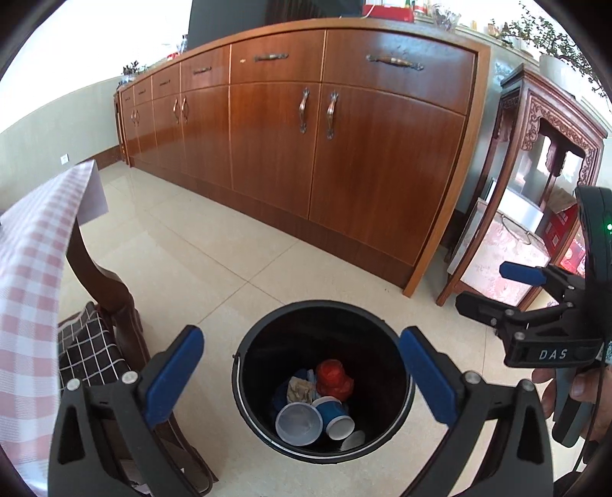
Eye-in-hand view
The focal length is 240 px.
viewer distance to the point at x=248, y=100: 647mm
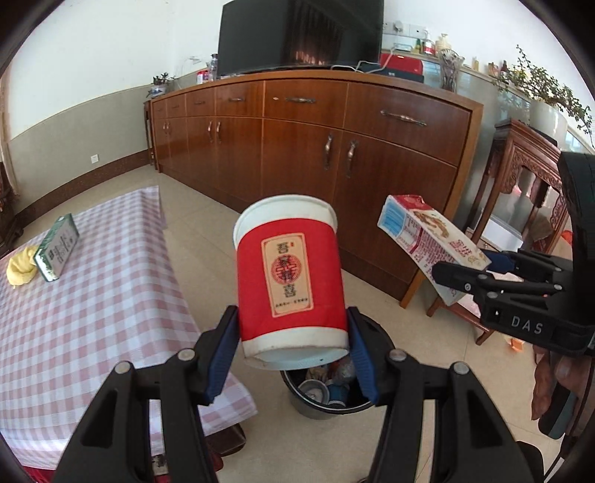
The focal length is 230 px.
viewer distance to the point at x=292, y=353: 93mm
